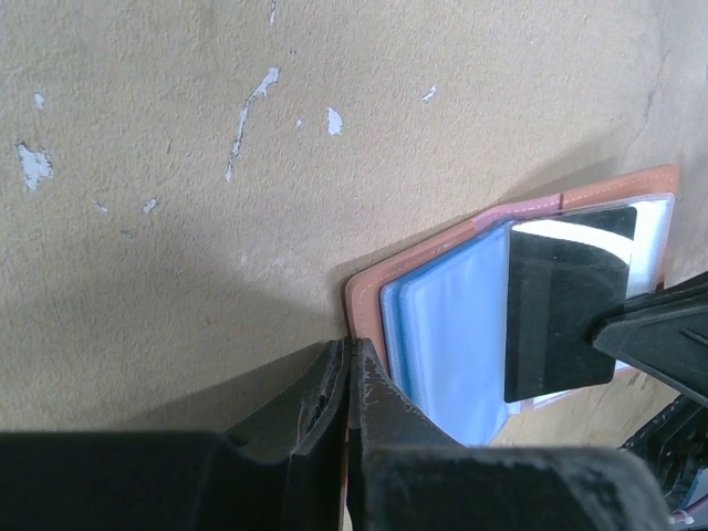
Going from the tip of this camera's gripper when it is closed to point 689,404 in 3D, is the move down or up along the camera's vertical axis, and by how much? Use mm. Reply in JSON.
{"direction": "down", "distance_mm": 90}

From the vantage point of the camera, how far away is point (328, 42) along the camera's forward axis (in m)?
0.126

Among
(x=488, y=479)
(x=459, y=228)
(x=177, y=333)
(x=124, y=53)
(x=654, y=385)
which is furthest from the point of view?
(x=654, y=385)

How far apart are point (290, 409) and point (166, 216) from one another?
0.183 ft

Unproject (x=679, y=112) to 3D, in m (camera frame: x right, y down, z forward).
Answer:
(0.180, -0.085, 0.254)

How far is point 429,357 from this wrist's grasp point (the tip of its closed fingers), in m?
0.032

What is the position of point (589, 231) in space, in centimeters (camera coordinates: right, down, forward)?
(9.3, -1.3, 18.4)

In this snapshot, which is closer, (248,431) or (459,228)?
(248,431)

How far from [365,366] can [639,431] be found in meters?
0.326

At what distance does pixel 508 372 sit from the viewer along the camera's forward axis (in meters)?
0.200

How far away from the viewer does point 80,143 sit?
100mm

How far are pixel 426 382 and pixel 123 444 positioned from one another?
141 mm

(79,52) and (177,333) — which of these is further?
(177,333)

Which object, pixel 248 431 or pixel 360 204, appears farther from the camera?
pixel 360 204

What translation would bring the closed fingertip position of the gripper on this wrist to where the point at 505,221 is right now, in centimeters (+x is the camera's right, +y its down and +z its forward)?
(5.8, -4.3, 3.0)

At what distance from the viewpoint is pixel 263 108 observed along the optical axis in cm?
12.0

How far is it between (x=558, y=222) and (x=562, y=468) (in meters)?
0.165

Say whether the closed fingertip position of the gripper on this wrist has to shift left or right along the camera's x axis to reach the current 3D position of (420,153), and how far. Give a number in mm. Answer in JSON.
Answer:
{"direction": "right", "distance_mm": 23}

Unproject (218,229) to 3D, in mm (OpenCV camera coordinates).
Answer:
(-34, -9, 121)

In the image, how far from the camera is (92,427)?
115mm

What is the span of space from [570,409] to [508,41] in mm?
203

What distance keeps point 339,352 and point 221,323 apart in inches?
1.26

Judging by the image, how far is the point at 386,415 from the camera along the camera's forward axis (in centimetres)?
8.5

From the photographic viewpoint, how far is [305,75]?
0.408ft

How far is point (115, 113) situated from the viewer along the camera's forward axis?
0.335ft

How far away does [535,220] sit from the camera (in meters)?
0.178

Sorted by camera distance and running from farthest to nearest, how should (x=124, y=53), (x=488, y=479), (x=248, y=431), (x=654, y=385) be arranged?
(x=654, y=385)
(x=124, y=53)
(x=248, y=431)
(x=488, y=479)
